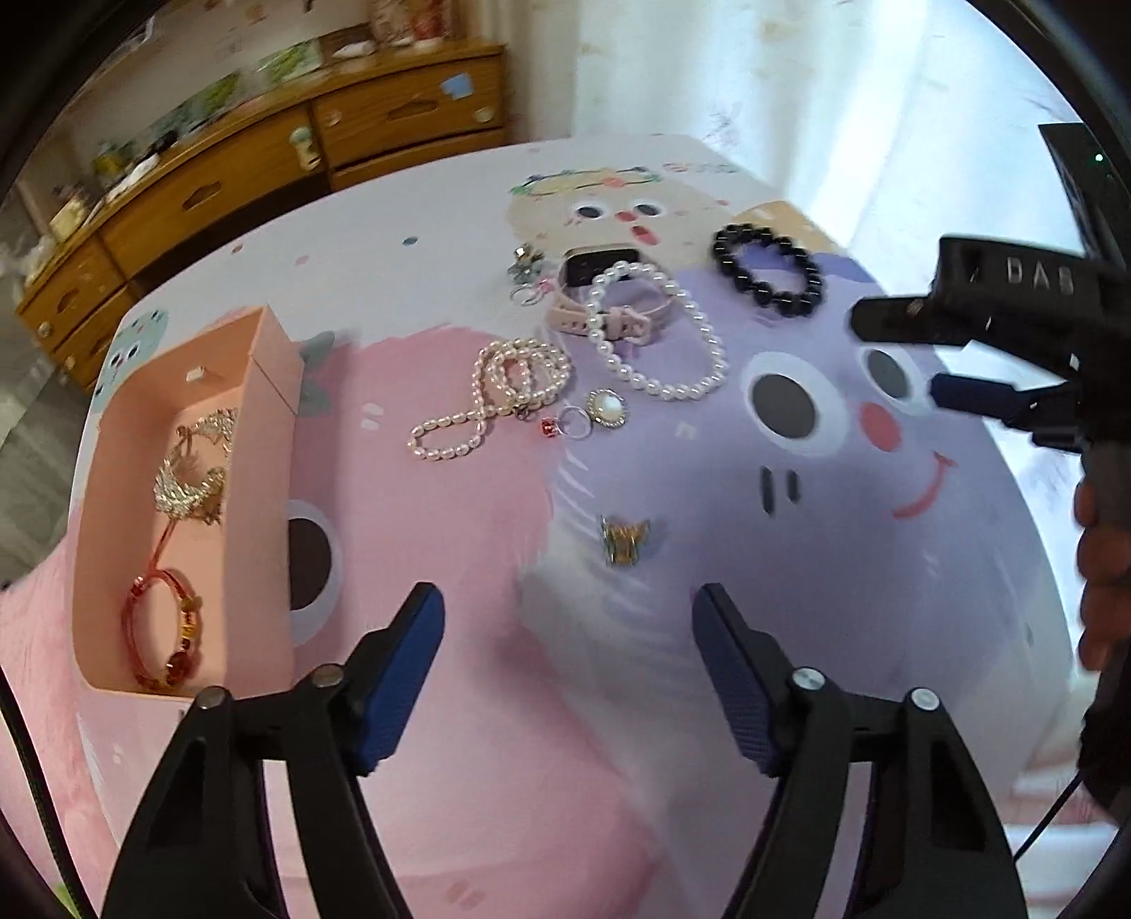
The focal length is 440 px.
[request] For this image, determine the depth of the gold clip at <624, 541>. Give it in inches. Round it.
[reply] 7
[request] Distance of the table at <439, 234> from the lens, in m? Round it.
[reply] 0.26
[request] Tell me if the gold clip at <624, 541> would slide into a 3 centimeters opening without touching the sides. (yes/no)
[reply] yes
